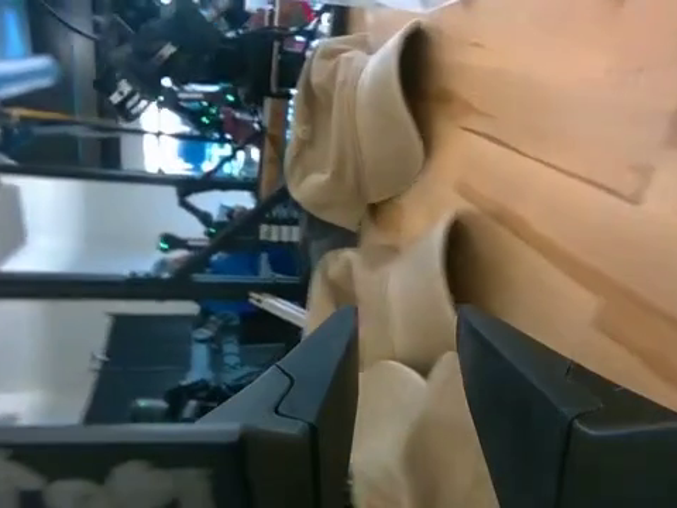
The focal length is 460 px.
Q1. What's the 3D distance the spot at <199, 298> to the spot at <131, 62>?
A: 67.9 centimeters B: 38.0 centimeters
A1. B

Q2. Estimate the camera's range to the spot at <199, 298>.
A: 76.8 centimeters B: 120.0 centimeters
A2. A

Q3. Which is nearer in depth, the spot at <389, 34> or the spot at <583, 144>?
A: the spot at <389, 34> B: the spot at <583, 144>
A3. B

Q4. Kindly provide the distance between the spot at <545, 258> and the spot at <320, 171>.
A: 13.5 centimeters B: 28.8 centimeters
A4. B

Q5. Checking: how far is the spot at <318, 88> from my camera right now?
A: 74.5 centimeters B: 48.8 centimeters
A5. B

